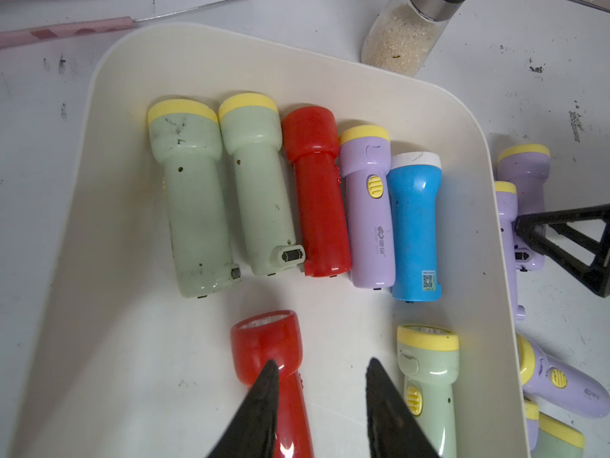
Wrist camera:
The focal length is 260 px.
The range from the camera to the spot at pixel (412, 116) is 8.1 in.
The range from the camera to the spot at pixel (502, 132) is 11.9 in.
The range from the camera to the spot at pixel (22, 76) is 7.9 in.
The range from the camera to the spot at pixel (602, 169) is 13.1 in.
